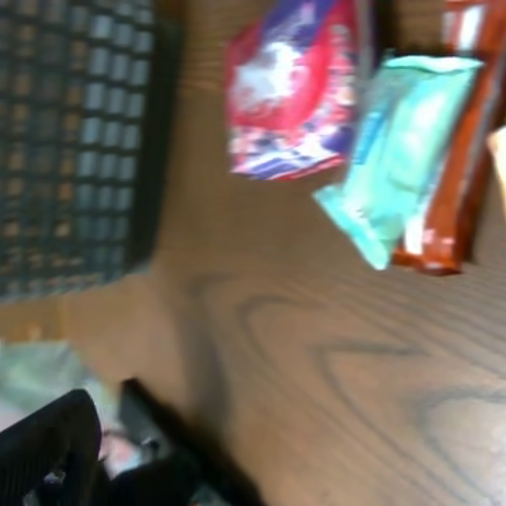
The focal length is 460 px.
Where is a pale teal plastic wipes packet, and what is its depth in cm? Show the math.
Position in the image: (419, 90)
Edges: (351, 237), (440, 58)
Apparent size = sqrt((440 - 351)^2 + (237 - 58)^2) = 200 px
Real size ≈ 11.6 cm
Depth = focal length * real size / apparent size = 460 * 11.6 / 200 = 26.7 cm
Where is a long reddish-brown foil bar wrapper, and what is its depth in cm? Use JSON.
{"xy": [450, 219], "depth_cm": 26.1}
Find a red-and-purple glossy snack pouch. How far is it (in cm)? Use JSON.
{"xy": [294, 55], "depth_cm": 30.1}
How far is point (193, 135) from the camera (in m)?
0.523
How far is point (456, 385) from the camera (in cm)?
28.4
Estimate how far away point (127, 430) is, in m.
0.601
